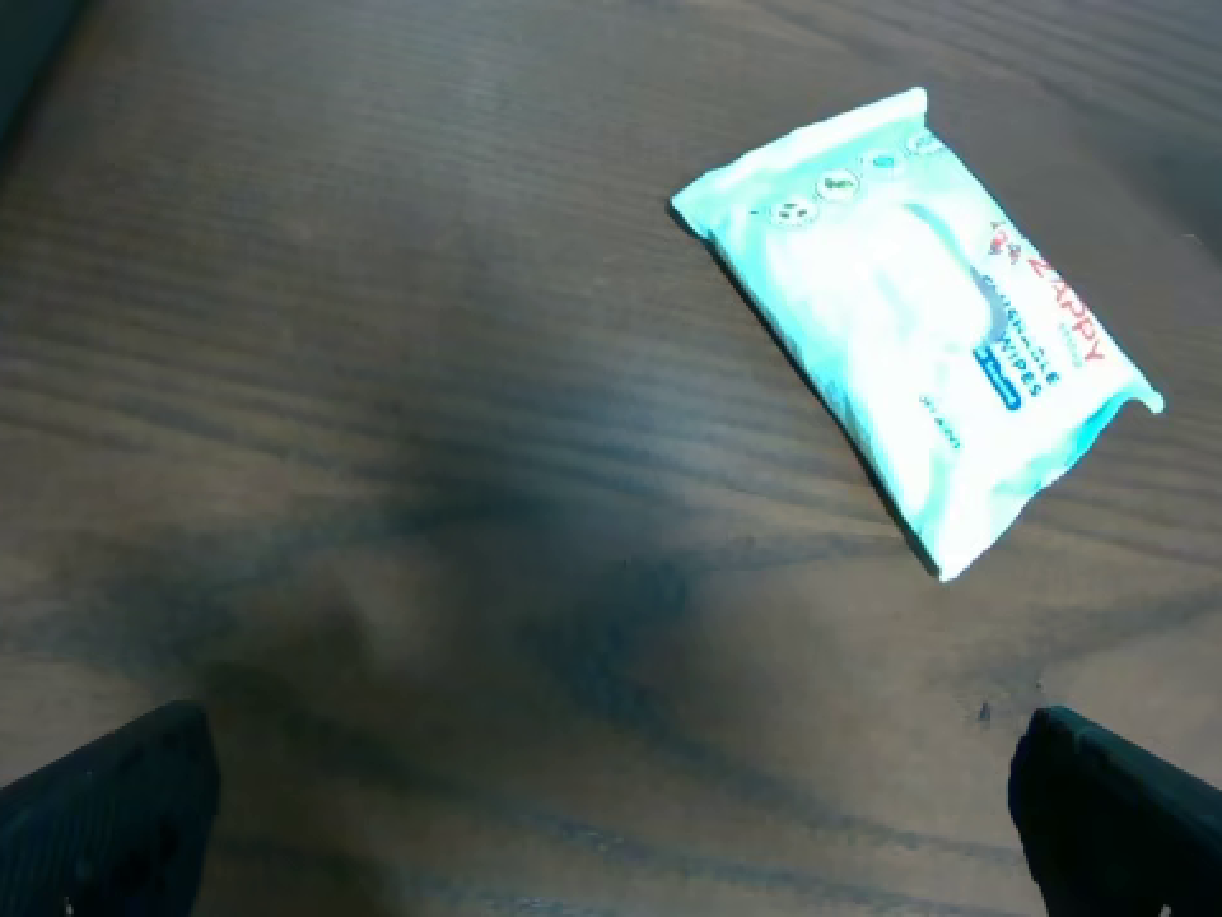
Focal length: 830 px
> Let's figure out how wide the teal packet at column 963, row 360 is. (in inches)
2.5 in.
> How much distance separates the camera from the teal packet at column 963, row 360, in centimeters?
20.5 cm.
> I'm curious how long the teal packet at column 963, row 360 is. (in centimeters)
12.2 cm.
